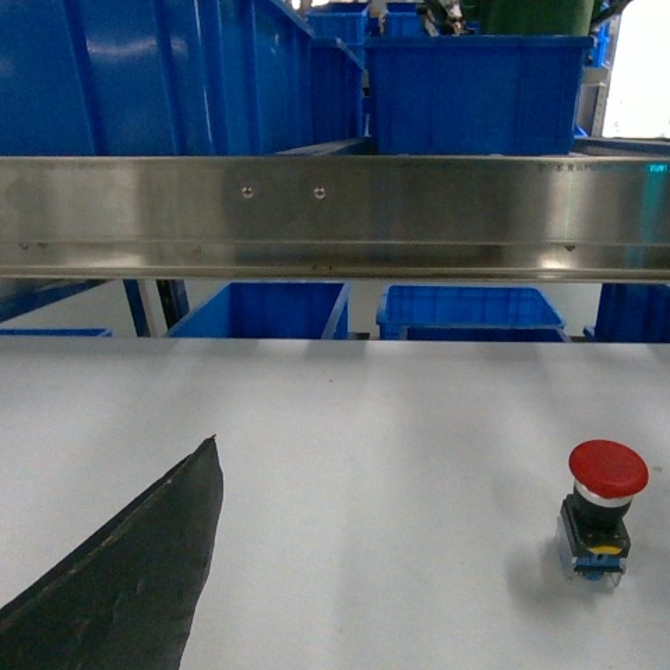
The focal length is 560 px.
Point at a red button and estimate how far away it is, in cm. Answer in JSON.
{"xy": [606, 466], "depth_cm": 27.8}
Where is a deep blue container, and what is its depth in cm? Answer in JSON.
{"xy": [519, 94], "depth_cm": 87.4}
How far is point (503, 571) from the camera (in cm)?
31.1
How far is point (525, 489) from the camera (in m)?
0.367
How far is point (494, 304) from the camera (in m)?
1.535
